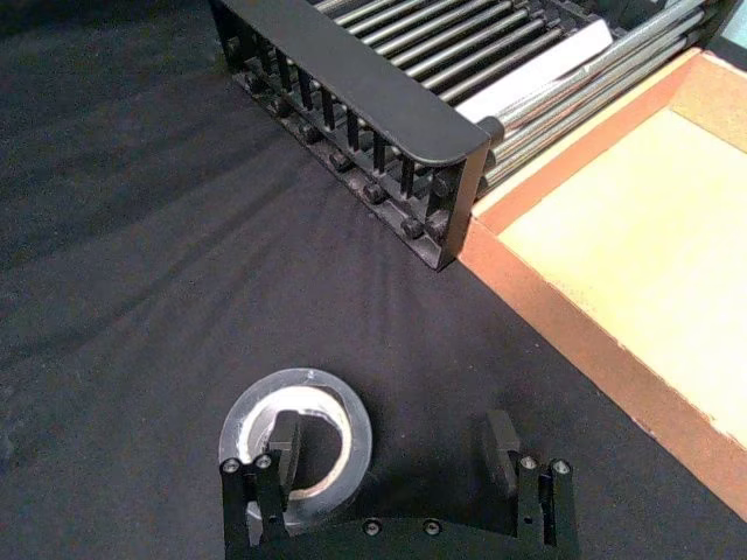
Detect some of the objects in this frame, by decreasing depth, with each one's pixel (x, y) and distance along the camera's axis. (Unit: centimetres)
grey tape roll: [246, 428], 18.2 cm
black metal rack: [412, 159], 16.9 cm

